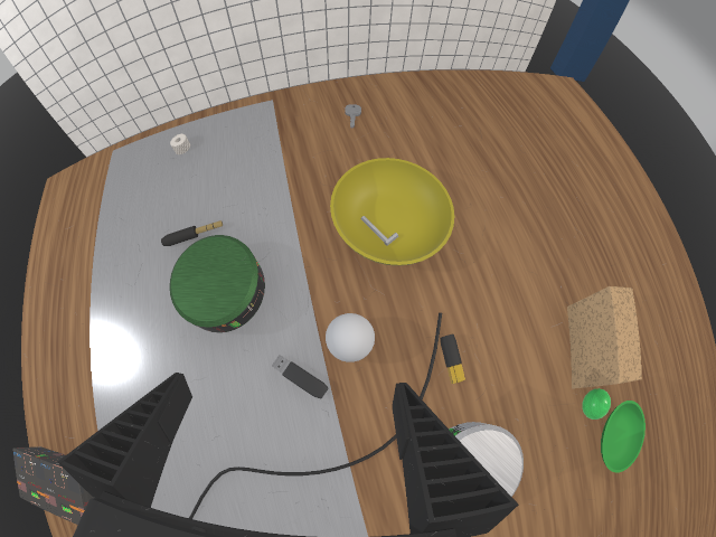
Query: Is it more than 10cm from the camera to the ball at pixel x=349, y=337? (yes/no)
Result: Yes
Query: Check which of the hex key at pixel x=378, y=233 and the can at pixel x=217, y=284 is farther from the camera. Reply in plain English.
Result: The hex key sits farther back.
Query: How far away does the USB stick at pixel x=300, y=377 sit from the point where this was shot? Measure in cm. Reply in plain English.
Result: Roughly 24.8cm from the viewpoint.
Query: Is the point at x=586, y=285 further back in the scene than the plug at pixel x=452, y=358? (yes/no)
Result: Yes
